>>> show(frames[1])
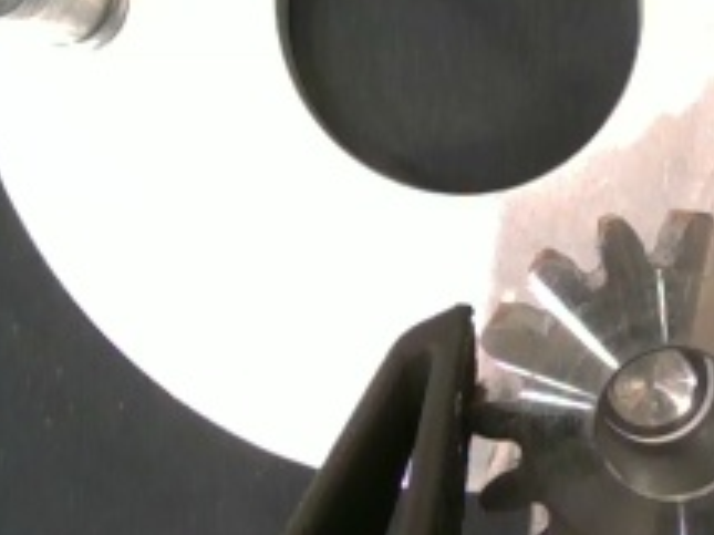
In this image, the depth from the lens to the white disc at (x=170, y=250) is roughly 162 mm.
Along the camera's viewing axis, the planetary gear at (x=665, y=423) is 103 mm out.
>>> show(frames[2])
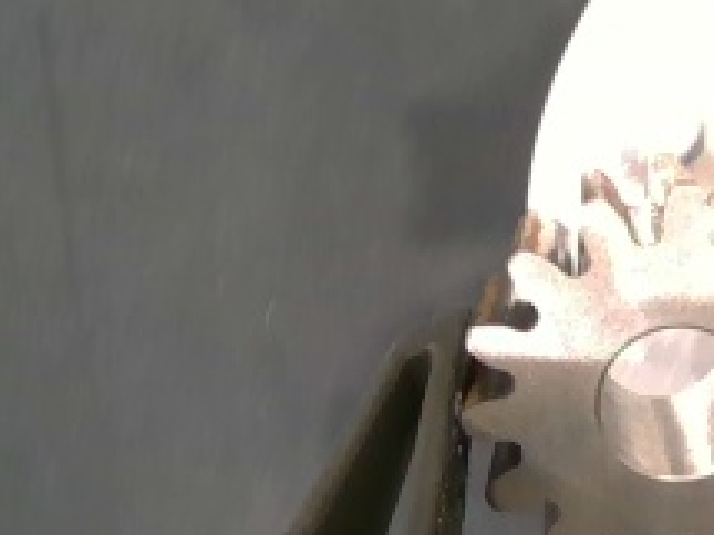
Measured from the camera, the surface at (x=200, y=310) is 191 mm away.
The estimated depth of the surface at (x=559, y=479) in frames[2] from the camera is 105 mm.
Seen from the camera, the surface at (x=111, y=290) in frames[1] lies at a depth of 164 mm.
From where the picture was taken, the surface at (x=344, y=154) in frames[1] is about 157 mm away.
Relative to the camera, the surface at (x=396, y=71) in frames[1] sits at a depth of 162 mm.
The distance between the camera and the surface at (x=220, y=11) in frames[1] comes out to 159 mm.
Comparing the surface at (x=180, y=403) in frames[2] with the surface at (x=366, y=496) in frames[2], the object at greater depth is the surface at (x=180, y=403) in frames[2].
